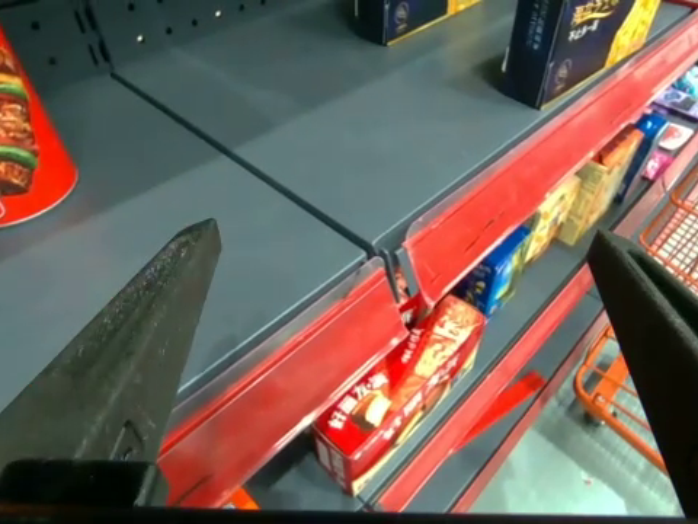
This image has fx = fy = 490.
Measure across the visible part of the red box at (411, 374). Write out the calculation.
True size ≈ 25.5 cm
Opposite edges: (326, 468), (473, 308)
Size in the image = √((473 − 326)² + (468 − 308)²) = 217 px
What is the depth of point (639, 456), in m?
1.083
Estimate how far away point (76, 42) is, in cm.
33.8
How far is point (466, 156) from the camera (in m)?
0.295
